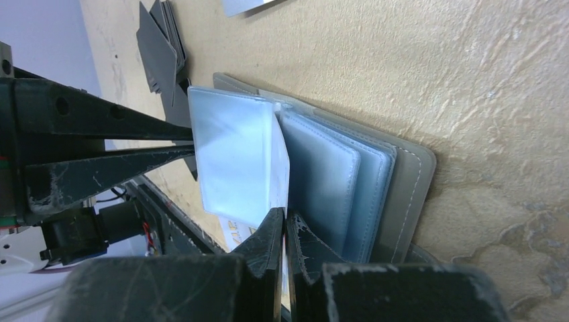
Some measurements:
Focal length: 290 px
Along the camera's viewing axis, pixel (x=229, y=54) is 190 mm out.
Pixel (x=170, y=72) is at a depth of 244 mm.
Out of pixel (x=533, y=304) and pixel (x=170, y=149), the one further from the camera is pixel (x=170, y=149).
Measured from the camera, pixel (x=402, y=115) is 108 mm away.
From the lens, pixel (x=36, y=37) is about 581 mm away.
The straight-line distance between pixel (x=170, y=149) and pixel (x=402, y=115) is 142 mm.
Pixel (x=79, y=229) has a depth from the camera of 422 mm.
